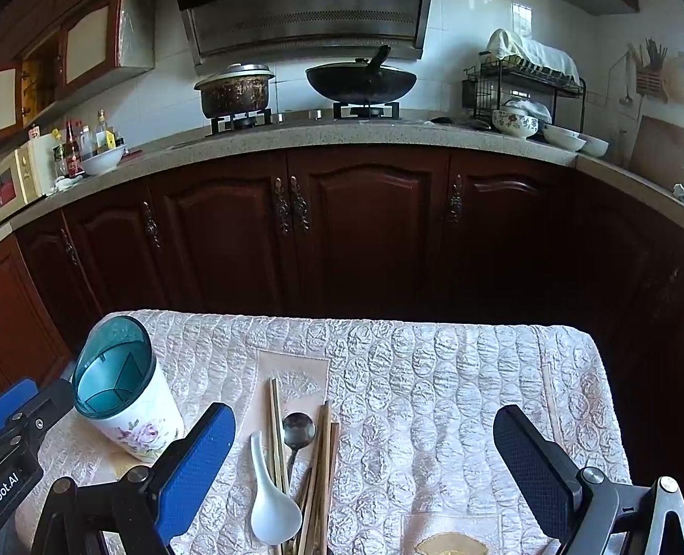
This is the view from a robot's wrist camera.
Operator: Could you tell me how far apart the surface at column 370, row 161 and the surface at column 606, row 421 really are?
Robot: 69.4 cm.
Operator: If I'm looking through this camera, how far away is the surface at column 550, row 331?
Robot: 36.7 cm.
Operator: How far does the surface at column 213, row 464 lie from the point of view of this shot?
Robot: 8.4 cm.
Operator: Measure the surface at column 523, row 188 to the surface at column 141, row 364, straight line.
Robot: 91.5 cm.
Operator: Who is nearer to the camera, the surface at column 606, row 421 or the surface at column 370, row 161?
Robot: The surface at column 606, row 421.
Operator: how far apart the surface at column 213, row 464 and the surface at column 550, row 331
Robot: 43.8 cm.
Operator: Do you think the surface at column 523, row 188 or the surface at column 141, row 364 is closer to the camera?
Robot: The surface at column 141, row 364.
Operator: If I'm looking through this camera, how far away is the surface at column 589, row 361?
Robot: 32.5 cm.
